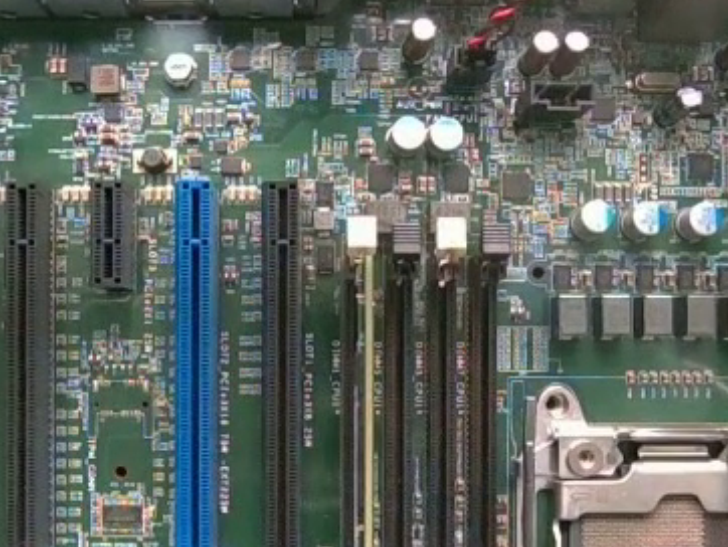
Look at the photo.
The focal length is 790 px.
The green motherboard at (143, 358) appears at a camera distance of 19.2 centimetres.
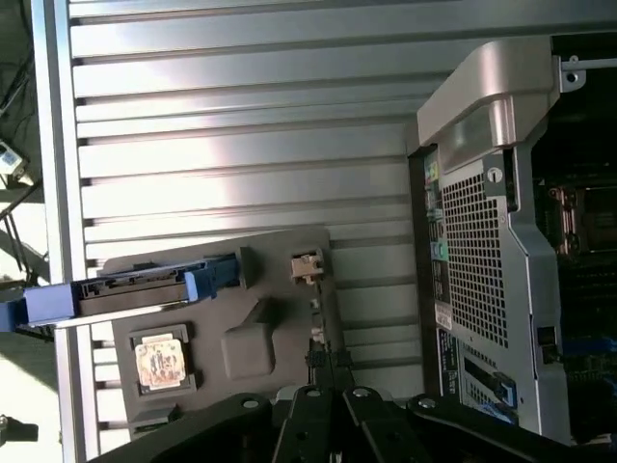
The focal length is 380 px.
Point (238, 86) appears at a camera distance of 37.2 centimetres.
